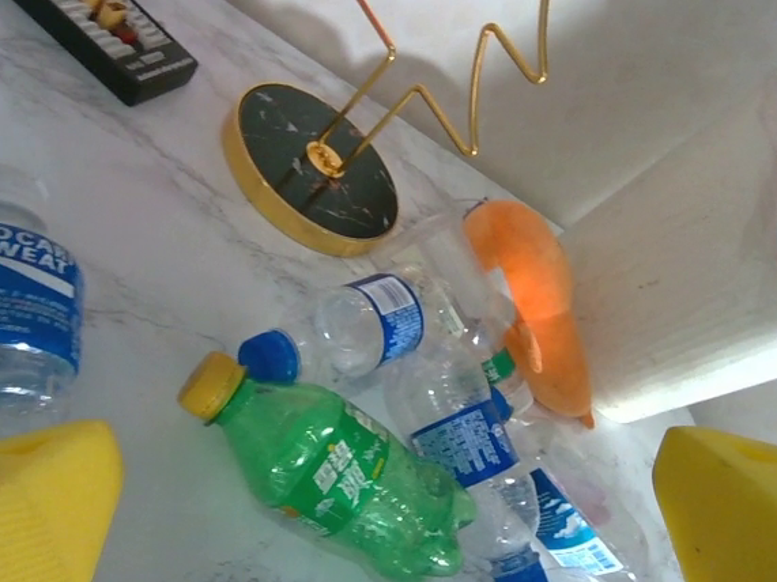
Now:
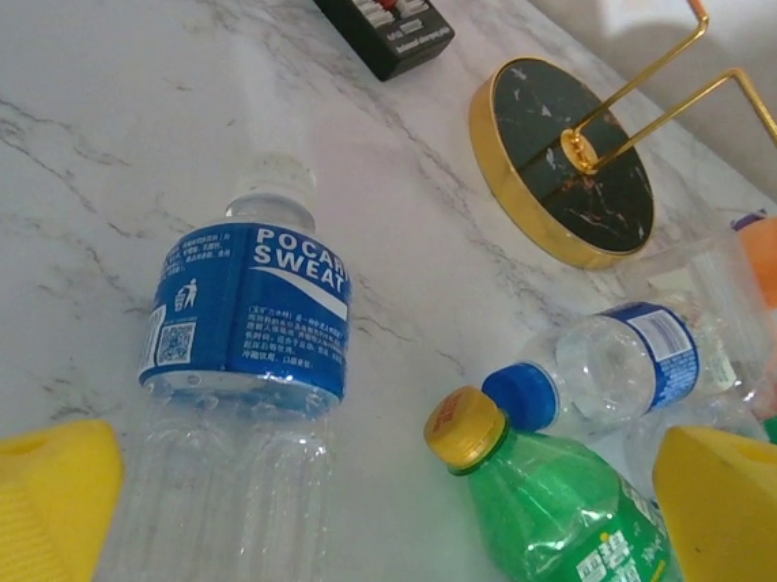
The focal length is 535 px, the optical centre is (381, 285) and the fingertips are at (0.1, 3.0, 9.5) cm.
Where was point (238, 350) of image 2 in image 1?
out of view
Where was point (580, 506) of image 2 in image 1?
[309, 427]
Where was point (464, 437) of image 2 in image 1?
[206, 388]
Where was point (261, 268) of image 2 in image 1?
out of view
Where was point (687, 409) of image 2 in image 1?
[425, 355]
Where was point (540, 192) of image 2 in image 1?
[289, 194]
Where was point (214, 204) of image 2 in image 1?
out of view
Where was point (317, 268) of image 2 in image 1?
[35, 253]
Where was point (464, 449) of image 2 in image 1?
[207, 399]
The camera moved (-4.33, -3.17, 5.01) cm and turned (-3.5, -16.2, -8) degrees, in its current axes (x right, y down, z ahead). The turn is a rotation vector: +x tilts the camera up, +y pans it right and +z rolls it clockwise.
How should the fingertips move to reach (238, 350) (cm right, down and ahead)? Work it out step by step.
Same point in image 1: out of view, so can't triangulate
Estimated depth ≈ 14.2 cm
Right of the camera = (x − centre x) × depth ÷ focal length = (238 − 381) × 14.2 ÷ 535 = -3.8 cm
Down from the camera = (y − centre y) × depth ÷ focal length = (350 − 285) × 14.2 ÷ 535 = 1.7 cm
From the fingertips = (right, down, depth) − fingertips = (-3.8, 1.7, 14.2) − (0.1, 3.0, 9.5) = (-3.9, -1.3, 4.7) cm
Between the fingers? no
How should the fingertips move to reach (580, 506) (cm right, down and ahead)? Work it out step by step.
Same point in image 1: (309, 427)
Lens distortion: small
With the camera's turn undone = (309, 427) rotated by (3.5, 16.2, 8) degrees = (444, 391)
Parallax in x = 444 − 580 = -136 px
Pixels from centre = 444 − 381 = 63 px
Depth = (focal length × move right − pixels from centre × move ahead) ÷ parallax = (535 × (-4.33) − 63 × 5.01) ÷ (-136) = (-2316.55 − 315.63) ÷ (-136) = -2632.18 ÷ (-136) = 19.4 cm
Right of the camera = (x − centre x) × depth ÷ focal length = (580 − 381) × 19.4 ÷ 535 = 7.2 cm
Down from the camera = (y − centre y) × depth ÷ focal length = (506 − 285) × 19.4 ÷ 535 = 8.0 cm
From the fingertips = (right, down, depth) − fingertips = (7.2, 8.0, 19.4) − (0.1, 3.0, 9.5) = (7.1, 5.0, 9.9) cm
Between the fingers? no
